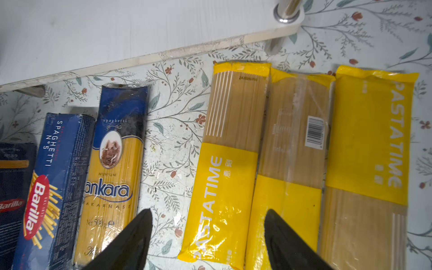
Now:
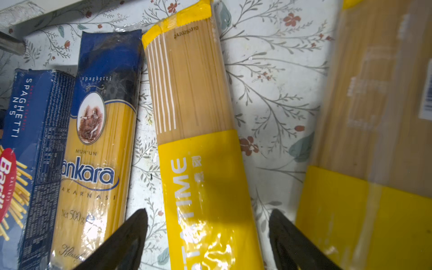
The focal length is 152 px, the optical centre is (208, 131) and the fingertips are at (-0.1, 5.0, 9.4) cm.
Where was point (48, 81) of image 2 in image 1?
[76, 122]
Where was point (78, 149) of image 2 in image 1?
[100, 172]
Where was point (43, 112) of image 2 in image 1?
[72, 146]
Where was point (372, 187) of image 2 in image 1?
[286, 184]
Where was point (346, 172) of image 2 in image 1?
[274, 176]
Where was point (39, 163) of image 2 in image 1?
[67, 185]
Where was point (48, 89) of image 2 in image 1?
[76, 129]
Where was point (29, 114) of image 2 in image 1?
[60, 148]
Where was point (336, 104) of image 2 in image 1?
[268, 138]
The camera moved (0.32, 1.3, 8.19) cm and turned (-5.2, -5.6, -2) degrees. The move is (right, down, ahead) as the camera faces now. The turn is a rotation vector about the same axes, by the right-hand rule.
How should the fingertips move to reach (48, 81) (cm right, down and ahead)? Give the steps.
Match in image 1: (76, 122)
Lens distortion: small
With the camera's turn undone = (76, 122) rotated by (5.2, 5.6, 2) degrees = (100, 105)
Shift in x = 100 - 48 = 52 px
Pixels from centre = 100 - 208 = -108 px
Depth = (focal length * move right - pixels from centre * move ahead) / shift = (152 * 0.32 - (-108) * 8.19) / 52 = (48.64 - (-884.52)) / 52 = 933.16 / 52 = 17.9 cm
Right of the camera: about -18.9 cm
Down from the camera: about -5.7 cm
Offset = (right, down, depth) - fingertips = (-18.9, -5.7, 17.9) - (-0.1, 5.0, 9.4) = (-18.8, -10.7, 8.5) cm
Between the fingers? no
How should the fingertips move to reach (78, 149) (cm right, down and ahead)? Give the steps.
Match in image 1: (100, 172)
Lens distortion: small
With the camera's turn undone = (100, 172) rotated by (5.2, 5.6, 2) degrees = (122, 152)
Shift in x = 122 - 78 = 44 px
Pixels from centre = 122 - 208 = -86 px
Depth = (focal length * move right - pixels from centre * move ahead) / shift = (152 * 0.32 - (-86) * 8.19) / 44 = (48.64 - (-704.34)) / 44 = 752.98 / 44 = 17.1 cm
Right of the camera = (x - centre x) * depth / focal length = (78 - 208) * 17.1 / 152 = -14.6 cm
Down from the camera = (y - centre y) * depth / focal length = (149 - 131) * 17.1 / 152 = 2.0 cm
Offset = (right, down, depth) - fingertips = (-14.6, 2.0, 17.1) - (-0.1, 5.0, 9.4) = (-14.5, -3.0, 7.7) cm
Between the fingers? no
